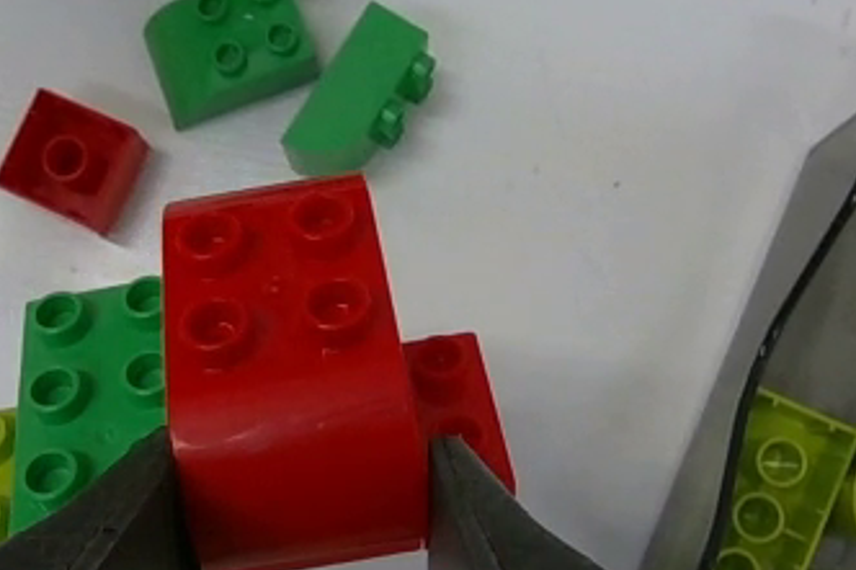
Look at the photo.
Poking the green lego near (99, 393) so it moves toward the image's vertical centre line: right or left side?
1. left
2. right
Answer:
1.
If a flash went off at the camera, which object would its light reach last, the green lego near (99, 393) or the small red lego near (70, 163)?
1. the green lego
2. the small red lego
Answer:
2.
Sorting by position in the frame with the lowest in the image listed first, which of the green lego near (99, 393) or the small red lego near (70, 163) comes first?
1. the green lego
2. the small red lego
Answer:
1.
If the camera had to face the green lego near (99, 393) squarely, which way would it rotate, right or left?
1. left
2. right
Answer:
1.
If the small red lego near (70, 163) swapped spots with whatever lies at the centre of the frame, would the centre item head left or right?
1. left
2. right
Answer:
1.
Should someone behind the camera, looking the same way, grab the small red lego near (70, 163) with their left or right hand to avoid reaching across their body?
1. right
2. left
Answer:
2.
